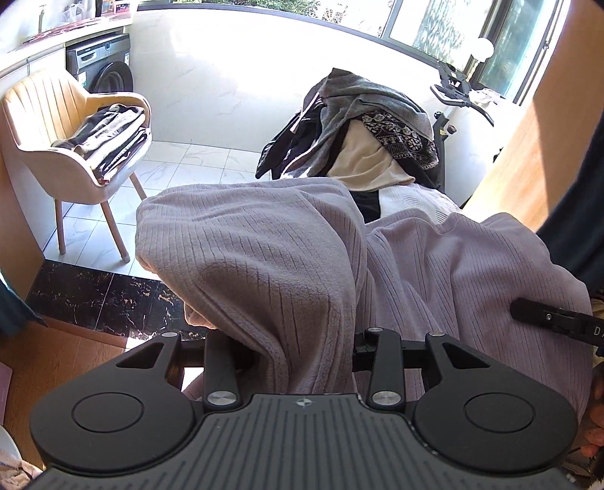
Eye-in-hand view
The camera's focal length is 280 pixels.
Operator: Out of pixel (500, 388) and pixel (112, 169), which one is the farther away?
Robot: pixel (112, 169)
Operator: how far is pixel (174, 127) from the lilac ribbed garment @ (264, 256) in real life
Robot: 80.4 in
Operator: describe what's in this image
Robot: A gripper holds up a lilac ribbed garment in a sunlit room, with a heap of clothes behind it and a chair holding folded clothes near a washing machine.
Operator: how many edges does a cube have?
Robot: A cube has 12 edges.
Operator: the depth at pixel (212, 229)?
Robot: 4.0 in
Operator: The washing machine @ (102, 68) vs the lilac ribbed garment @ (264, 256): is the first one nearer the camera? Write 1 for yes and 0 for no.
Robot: 0
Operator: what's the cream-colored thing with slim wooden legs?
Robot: a chair
